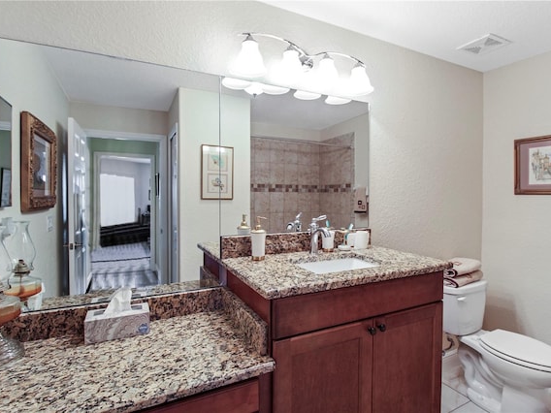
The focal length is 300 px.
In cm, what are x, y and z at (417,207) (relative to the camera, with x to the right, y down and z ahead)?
(104, 1, 217)

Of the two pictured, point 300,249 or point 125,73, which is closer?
point 125,73

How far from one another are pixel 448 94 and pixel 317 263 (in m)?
1.75

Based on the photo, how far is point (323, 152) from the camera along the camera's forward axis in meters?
1.84

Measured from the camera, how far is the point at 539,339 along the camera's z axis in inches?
85.5

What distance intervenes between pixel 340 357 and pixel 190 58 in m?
1.49

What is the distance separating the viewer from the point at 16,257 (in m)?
1.15

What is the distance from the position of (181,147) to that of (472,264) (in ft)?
6.79

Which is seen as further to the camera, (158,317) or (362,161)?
(362,161)

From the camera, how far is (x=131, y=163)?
136 centimetres

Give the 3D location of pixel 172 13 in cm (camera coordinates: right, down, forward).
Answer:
(-48, -90, 141)

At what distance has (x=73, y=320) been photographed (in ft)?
3.92

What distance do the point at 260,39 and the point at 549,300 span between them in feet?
8.60

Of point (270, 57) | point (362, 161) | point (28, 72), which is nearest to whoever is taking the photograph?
point (28, 72)

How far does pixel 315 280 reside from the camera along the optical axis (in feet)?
3.70

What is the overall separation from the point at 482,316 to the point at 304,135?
5.87 feet

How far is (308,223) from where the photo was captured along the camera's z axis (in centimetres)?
178

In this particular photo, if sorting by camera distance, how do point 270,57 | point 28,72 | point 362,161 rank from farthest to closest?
1. point 362,161
2. point 270,57
3. point 28,72

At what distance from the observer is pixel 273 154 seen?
5.56 feet

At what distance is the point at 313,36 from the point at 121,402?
1892 mm

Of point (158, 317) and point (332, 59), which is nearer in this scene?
point (158, 317)

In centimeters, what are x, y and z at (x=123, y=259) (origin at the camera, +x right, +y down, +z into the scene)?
(-69, 24, 137)

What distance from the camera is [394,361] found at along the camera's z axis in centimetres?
131
